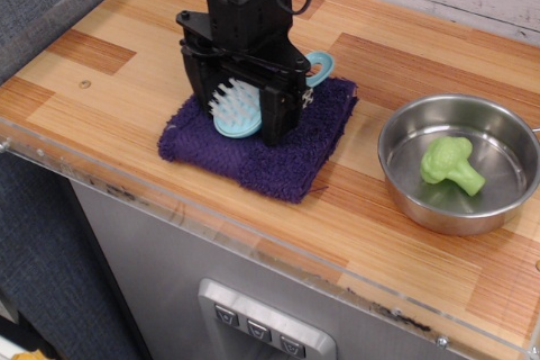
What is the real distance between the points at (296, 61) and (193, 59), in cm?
7.5
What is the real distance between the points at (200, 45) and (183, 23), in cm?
1.7
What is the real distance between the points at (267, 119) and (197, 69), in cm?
5.9
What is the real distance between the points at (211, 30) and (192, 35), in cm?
3.3
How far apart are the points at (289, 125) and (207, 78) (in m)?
0.06
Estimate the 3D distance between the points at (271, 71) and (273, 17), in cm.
3.3
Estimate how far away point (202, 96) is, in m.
0.44
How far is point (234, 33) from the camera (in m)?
0.39
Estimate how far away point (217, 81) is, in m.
0.45
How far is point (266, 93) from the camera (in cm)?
39.8
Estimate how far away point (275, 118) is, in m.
0.41
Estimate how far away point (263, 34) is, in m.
0.41
